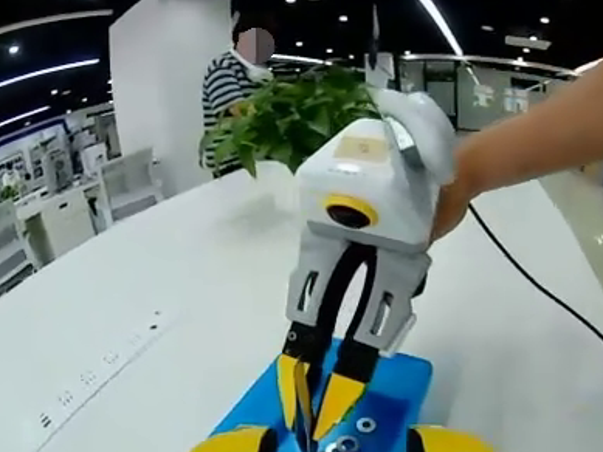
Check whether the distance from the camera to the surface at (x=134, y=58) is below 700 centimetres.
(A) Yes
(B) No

(A)

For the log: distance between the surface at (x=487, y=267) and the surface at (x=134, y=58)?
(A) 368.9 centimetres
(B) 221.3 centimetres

(A)

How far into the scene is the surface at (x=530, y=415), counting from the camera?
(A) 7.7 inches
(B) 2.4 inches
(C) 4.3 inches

(A)

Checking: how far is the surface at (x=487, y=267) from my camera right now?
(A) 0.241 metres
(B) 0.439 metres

(B)

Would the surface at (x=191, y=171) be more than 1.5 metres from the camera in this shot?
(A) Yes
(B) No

(A)

